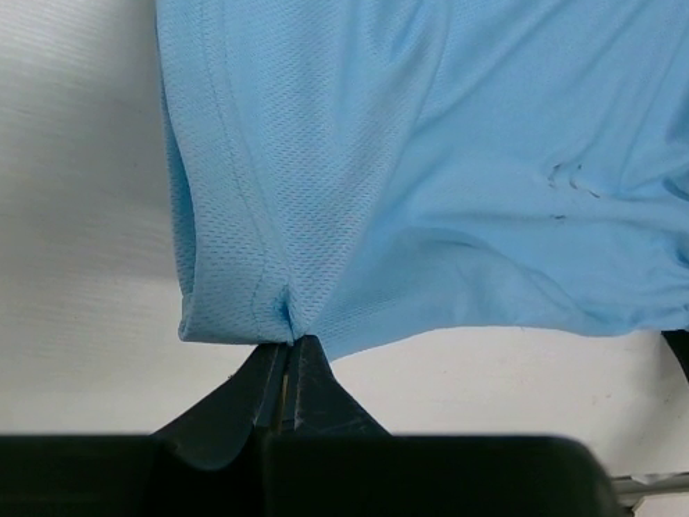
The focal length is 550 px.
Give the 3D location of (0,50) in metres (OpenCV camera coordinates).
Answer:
(-0.121, -0.073, 0.187)

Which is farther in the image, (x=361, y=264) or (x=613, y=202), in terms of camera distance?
(x=613, y=202)

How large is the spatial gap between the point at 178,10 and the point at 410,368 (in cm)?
25.7

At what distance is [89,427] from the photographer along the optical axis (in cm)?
27.7

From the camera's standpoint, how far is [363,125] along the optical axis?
23.4 centimetres

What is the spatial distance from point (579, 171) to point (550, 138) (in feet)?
0.115

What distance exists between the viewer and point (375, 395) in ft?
1.184

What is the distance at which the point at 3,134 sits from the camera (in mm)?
199

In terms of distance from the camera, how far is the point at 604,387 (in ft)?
1.582

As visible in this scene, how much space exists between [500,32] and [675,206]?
0.192 meters

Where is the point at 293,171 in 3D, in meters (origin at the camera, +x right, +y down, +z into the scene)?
(-0.020, -0.033, 0.210)

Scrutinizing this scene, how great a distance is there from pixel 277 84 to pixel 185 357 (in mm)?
151

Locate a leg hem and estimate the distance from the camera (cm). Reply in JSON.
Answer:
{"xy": [232, 325], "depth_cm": 13.9}

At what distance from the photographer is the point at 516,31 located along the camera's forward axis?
274 mm

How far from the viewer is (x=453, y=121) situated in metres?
0.281

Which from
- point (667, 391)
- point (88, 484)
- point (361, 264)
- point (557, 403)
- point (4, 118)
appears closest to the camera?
point (88, 484)

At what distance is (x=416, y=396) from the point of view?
0.380m

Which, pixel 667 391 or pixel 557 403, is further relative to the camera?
pixel 667 391
